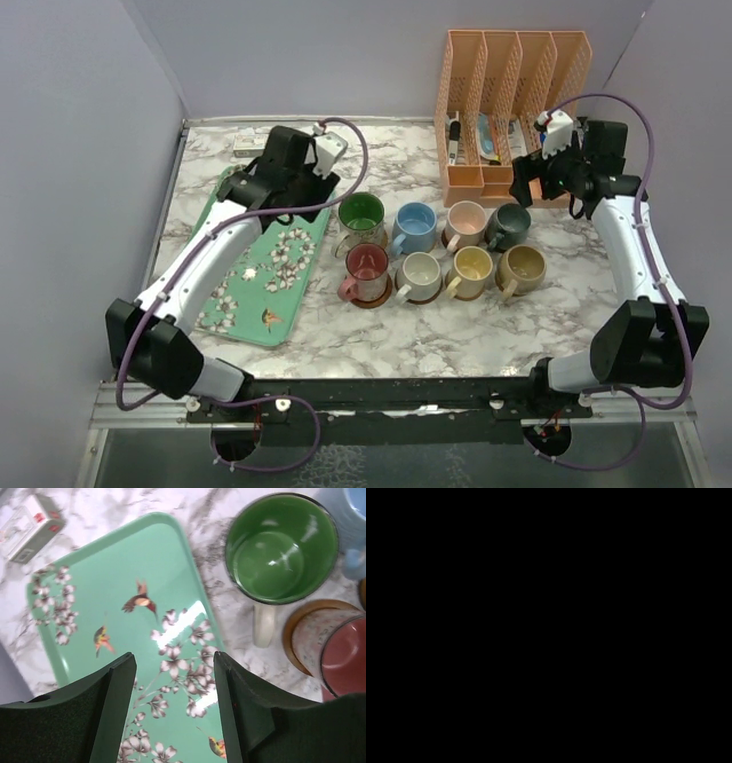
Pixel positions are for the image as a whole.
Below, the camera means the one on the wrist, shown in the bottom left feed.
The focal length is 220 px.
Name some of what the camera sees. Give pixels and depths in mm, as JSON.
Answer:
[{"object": "red cup", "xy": [346, 657], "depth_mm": 291}, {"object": "green cup", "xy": [281, 546], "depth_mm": 292}]

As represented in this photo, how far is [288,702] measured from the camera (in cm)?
6.6

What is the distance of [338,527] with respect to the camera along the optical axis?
24.3 cm

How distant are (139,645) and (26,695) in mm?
282

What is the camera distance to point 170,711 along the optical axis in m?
0.373

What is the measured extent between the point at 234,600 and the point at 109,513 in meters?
0.246

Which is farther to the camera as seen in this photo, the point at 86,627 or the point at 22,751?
the point at 86,627

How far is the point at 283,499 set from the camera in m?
0.204

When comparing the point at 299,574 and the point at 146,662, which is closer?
the point at 299,574

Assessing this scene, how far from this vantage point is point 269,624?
0.228m

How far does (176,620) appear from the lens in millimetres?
353

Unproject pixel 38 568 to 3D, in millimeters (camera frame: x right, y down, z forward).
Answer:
(-269, -110, 408)

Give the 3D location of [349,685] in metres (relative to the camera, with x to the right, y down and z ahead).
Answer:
(0.194, 0.067, 0.261)

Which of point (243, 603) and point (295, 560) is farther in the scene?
point (243, 603)

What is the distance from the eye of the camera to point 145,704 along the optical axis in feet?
1.256

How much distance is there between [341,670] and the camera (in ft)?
0.942

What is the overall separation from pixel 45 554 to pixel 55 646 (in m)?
0.168

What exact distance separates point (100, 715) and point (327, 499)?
1.012 ft
